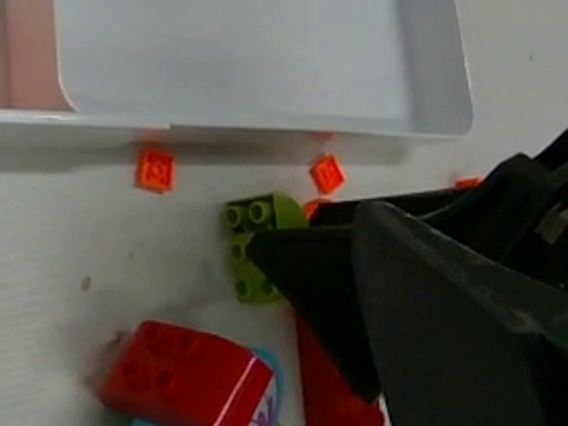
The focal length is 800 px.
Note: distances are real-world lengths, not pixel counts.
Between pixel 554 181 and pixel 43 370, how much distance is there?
188mm

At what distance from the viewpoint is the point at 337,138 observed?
393 millimetres

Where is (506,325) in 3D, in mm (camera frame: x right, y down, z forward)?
(24, 12, 94)

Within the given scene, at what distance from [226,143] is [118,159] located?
5.8cm

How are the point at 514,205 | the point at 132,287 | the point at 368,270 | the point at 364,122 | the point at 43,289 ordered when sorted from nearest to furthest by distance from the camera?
the point at 368,270 < the point at 514,205 < the point at 43,289 < the point at 132,287 < the point at 364,122

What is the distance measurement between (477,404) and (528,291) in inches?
0.61

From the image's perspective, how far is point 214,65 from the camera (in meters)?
0.367

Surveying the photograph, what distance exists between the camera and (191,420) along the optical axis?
276 millimetres

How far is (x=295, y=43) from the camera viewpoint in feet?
1.339

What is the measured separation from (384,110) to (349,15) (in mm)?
57

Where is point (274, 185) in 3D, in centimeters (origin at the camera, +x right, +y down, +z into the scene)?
(-0.5, -1.4, 38.9)

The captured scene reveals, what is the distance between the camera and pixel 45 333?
295 millimetres

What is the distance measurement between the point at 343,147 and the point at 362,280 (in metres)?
0.273

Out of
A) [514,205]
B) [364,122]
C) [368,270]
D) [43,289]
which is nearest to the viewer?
[368,270]

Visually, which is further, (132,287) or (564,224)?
(132,287)

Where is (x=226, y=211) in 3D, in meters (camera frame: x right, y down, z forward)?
(-0.027, -0.001, 0.364)

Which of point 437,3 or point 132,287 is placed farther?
point 437,3

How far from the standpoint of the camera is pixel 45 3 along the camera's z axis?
0.881 feet

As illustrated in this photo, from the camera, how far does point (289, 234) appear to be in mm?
319

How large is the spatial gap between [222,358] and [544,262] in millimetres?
110

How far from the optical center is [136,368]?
0.288 metres

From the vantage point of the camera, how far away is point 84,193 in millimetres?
312

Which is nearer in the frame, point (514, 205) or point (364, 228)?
point (364, 228)
